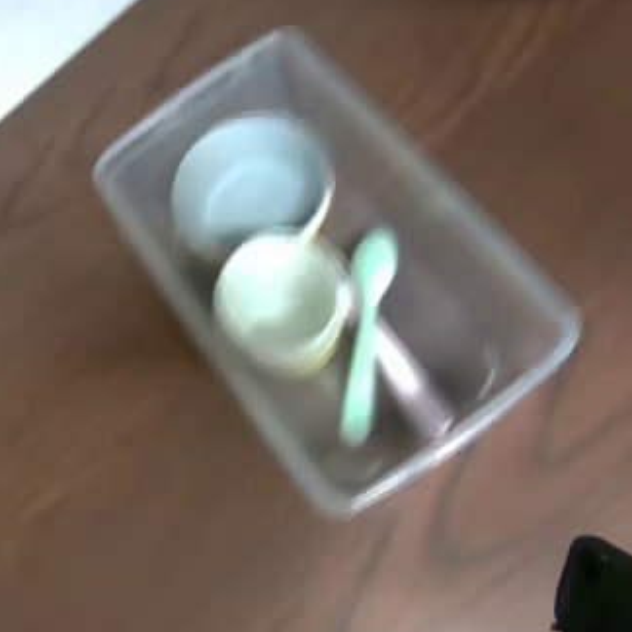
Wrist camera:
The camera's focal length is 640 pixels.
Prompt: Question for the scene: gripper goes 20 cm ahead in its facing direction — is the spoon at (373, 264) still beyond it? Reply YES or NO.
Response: YES

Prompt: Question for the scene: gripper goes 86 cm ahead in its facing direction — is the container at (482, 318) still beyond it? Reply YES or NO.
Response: NO

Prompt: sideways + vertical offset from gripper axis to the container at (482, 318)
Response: To center the container at (482, 318) on the tool axis, the gripper moves 17.9 cm to the right and 11.9 cm down.

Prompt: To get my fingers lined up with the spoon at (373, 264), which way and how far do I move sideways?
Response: The lateral offset of the spoon at (373, 264) from the gripper fingertips is 9.9 cm to the right.

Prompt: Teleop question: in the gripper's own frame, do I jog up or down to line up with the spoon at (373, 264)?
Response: For pointing at the spoon at (373, 264), the required vertical shift in the tool frame is down.

